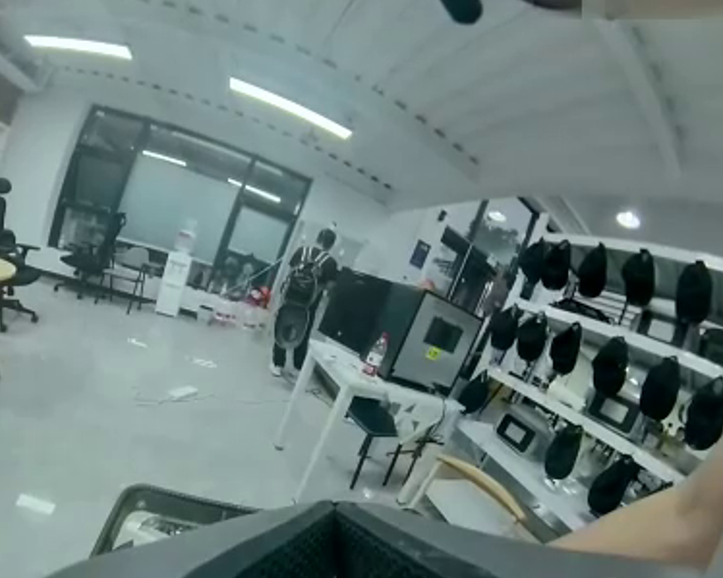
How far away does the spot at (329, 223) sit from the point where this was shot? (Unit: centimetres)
457.4 cm
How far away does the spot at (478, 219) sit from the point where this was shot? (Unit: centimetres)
565.0 cm
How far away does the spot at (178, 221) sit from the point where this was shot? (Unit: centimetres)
389.0 cm
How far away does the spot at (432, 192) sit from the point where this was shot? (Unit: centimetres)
416.1 cm
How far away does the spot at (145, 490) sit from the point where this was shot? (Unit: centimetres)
33.0 cm
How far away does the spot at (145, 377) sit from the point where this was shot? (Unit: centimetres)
173.6 cm
